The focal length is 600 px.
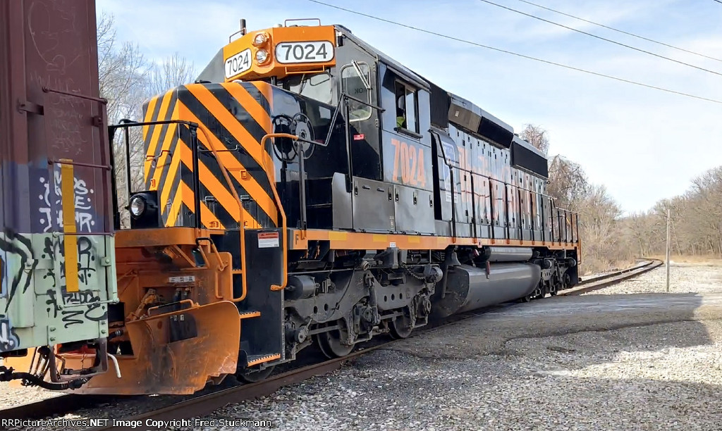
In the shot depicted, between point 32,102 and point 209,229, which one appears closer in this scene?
point 32,102

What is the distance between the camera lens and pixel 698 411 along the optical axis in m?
4.86

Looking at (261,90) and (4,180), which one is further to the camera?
(261,90)

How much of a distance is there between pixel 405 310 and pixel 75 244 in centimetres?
543

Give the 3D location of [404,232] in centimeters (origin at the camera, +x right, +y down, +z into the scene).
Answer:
(53, 21, 730)

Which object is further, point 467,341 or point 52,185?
point 467,341

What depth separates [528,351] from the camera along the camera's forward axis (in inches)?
293

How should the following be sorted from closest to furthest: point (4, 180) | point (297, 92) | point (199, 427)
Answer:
1. point (4, 180)
2. point (199, 427)
3. point (297, 92)

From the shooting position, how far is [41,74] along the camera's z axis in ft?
11.2

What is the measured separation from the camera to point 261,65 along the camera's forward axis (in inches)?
263

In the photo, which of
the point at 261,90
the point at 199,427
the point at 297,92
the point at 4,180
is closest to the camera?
the point at 4,180

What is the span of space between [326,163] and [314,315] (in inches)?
69.3

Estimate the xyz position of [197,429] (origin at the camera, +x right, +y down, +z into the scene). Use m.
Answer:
(-1.21, 1.58, 4.42)

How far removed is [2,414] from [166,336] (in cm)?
138

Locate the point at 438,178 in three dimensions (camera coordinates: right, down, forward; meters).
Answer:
(1.12, -0.54, 8.72)

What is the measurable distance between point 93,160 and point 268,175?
2.01 metres

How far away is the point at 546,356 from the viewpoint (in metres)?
7.16

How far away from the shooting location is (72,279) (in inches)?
133

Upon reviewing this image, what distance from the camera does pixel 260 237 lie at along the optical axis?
5.21 m

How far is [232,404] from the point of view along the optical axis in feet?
16.7

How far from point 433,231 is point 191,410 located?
4.43 meters

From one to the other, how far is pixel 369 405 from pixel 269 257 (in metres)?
1.55

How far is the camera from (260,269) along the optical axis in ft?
17.3
